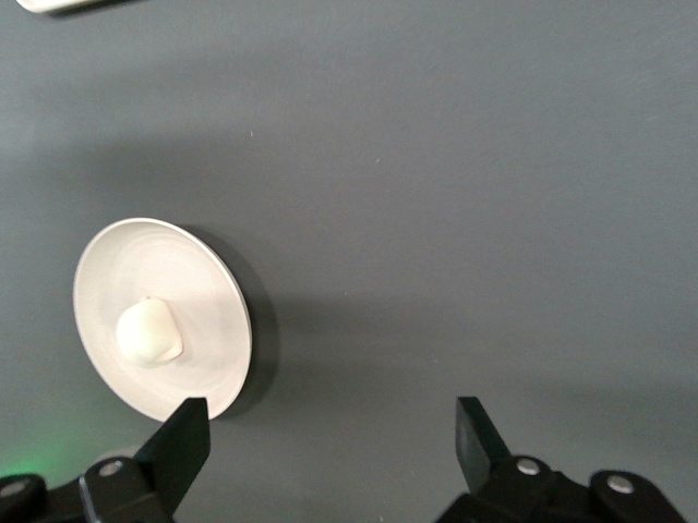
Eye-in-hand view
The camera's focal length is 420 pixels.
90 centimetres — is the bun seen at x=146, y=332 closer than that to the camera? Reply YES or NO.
YES

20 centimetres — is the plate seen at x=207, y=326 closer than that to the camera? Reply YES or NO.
NO

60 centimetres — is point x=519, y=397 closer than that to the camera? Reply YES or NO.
YES

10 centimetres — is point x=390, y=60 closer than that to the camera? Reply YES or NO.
NO

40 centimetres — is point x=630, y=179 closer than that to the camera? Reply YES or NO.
YES

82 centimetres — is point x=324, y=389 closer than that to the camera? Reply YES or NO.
YES

